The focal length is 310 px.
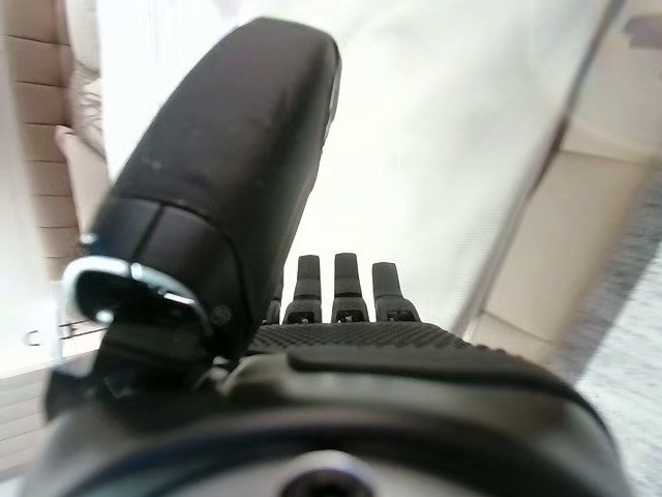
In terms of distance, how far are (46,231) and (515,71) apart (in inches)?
97.18

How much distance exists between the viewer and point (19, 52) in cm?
141.0

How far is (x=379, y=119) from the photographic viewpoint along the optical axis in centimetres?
34.1

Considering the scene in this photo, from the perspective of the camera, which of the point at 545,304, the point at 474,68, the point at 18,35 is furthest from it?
the point at 18,35

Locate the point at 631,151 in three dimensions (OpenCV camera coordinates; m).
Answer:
(0.385, -0.109, 0.366)

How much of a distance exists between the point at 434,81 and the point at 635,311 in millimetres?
623

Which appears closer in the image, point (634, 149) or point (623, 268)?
point (634, 149)

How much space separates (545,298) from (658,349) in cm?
32.9

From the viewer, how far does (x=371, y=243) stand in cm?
39.4

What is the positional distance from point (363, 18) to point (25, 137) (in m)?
2.051

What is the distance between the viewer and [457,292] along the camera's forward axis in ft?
1.360

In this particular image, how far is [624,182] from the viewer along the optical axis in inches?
14.89

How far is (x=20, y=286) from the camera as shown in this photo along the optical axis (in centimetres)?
205.3

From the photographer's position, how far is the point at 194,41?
475 mm

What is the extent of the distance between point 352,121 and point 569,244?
1.118 ft

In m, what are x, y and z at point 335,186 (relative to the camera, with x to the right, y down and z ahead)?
(0.038, -0.073, 0.393)

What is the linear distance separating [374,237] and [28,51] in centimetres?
191.0

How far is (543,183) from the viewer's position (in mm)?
412

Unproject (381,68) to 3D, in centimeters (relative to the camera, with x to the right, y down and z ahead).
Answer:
(7.8, -18.0, 32.5)

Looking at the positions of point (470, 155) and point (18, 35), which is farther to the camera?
point (18, 35)

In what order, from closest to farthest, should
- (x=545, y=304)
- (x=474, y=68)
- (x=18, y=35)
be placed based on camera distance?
(x=474, y=68) < (x=545, y=304) < (x=18, y=35)

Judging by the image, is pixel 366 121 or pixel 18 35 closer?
pixel 366 121

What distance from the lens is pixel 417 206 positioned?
14.20 inches
